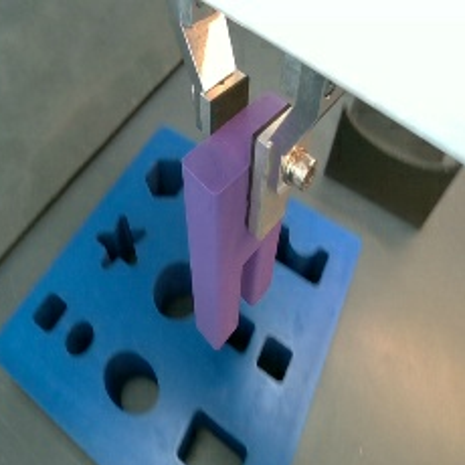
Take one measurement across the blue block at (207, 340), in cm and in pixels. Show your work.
True size ≈ 22.8 cm
Opposite edges: (74, 239), (307, 417)
Apparent size = √((307 − 74)² + (417 − 239)²) = 293 px
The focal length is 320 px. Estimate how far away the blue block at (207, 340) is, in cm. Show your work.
Distance from the camera = focal length × true size / apparent size = 320 × 22.8 / 293 = 24.9 cm
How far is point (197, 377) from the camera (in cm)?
23.8
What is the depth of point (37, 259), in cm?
33.9
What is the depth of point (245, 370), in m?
0.24
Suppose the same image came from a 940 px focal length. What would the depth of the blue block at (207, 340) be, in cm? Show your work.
Distance from the camera = focal length × true size / apparent size = 940 × 22.8 / 293 = 73.1 cm
